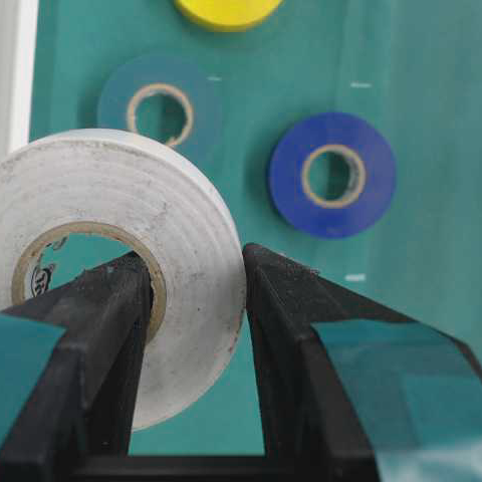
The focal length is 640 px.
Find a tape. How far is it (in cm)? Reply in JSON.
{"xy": [343, 135], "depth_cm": 37.8}
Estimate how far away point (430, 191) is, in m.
0.404
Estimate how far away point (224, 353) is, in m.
0.155
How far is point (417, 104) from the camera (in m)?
0.399
